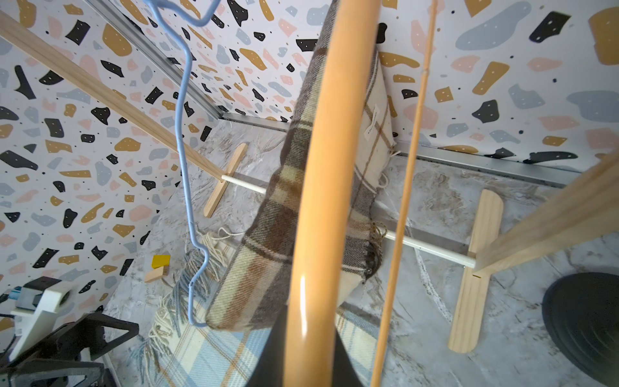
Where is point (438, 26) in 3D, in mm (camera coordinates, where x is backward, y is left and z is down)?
(-255, -158, -182)

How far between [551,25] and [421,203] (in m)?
0.243

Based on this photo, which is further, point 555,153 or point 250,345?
point 250,345

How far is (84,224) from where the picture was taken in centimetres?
62.0

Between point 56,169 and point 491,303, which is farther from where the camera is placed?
point 56,169

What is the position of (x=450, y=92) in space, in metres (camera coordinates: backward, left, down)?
(-0.318, -0.214, -0.137)

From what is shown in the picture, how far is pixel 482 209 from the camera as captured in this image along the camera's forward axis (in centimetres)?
33.0

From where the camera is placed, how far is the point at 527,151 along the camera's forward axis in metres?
0.335

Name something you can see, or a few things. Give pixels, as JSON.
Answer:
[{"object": "wooden hanger", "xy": [322, 201]}, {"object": "blue wire hanger", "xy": [179, 123]}]

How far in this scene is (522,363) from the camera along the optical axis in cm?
26.4

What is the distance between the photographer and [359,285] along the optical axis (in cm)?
37.4

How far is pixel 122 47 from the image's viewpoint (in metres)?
0.579

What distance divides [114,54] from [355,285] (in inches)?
31.05

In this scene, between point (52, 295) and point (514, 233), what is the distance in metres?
0.538

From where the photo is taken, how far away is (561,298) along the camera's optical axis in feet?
0.855

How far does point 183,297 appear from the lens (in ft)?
1.667

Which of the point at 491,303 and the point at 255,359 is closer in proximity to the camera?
the point at 255,359

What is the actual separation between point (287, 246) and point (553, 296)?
0.332m
